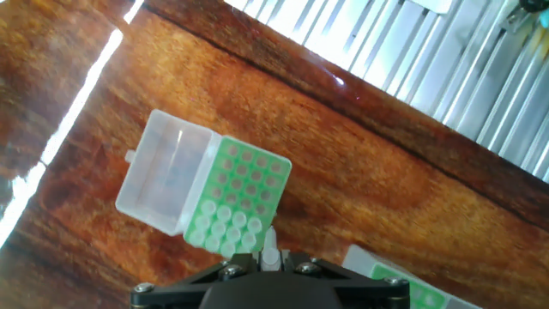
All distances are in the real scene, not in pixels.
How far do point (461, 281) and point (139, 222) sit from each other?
48.2 cm

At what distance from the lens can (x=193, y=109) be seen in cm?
56.8

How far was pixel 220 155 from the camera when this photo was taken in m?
0.43

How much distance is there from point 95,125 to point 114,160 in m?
0.06

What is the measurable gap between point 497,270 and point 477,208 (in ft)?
0.32

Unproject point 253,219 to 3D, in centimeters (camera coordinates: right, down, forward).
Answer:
(-2.6, 7.5, 42.3)

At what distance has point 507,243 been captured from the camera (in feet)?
1.93

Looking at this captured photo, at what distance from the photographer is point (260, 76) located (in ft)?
1.89

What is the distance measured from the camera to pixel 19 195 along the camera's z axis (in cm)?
55.1

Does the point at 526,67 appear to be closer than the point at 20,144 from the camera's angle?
No

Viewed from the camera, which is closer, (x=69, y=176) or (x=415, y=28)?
(x=69, y=176)

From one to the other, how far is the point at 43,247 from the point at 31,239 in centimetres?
2.0

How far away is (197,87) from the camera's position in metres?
0.57

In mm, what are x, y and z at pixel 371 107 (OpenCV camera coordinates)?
(143, -65, 583)

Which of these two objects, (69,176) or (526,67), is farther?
(526,67)

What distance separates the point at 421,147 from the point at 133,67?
443mm

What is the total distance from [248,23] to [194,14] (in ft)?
0.26

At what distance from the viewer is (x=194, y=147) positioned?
500mm

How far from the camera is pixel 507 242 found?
1.929 ft

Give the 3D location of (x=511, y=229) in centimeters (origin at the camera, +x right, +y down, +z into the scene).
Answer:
(35.5, 11.9, 58.9)

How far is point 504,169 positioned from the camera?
592mm
